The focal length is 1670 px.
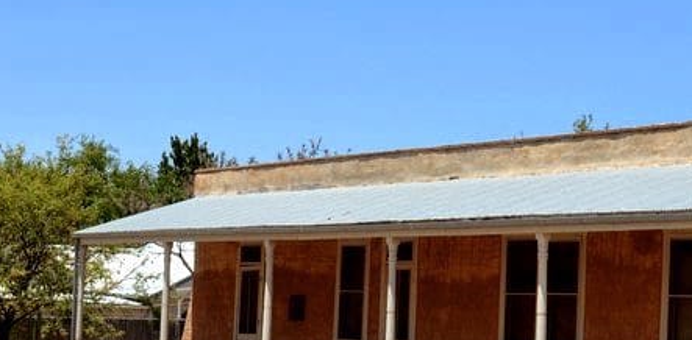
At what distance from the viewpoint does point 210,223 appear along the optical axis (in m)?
28.6

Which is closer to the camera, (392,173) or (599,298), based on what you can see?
(599,298)

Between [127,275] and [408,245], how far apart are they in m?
19.4

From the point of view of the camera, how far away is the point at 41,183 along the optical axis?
115 ft

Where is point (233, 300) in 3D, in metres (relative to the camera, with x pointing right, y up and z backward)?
(-2.10, -2.44, -31.33)

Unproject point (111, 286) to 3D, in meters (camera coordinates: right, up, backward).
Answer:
(-5.05, -2.52, -36.35)

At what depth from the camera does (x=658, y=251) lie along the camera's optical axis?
22360 millimetres

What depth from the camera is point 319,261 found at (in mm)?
29139

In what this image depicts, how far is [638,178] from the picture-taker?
22717 mm

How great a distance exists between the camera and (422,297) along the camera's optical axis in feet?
86.8

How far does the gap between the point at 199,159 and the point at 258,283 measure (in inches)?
1946

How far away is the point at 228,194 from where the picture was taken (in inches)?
1311

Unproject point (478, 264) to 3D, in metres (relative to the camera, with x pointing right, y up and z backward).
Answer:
(2.02, -1.44, -25.33)

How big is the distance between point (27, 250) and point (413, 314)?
11426 millimetres

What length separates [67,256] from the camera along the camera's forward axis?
118 feet

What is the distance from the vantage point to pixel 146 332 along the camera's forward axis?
157ft

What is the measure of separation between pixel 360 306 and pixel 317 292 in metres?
1.16

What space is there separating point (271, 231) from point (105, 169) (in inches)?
1812

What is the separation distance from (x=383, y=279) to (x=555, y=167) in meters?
3.61
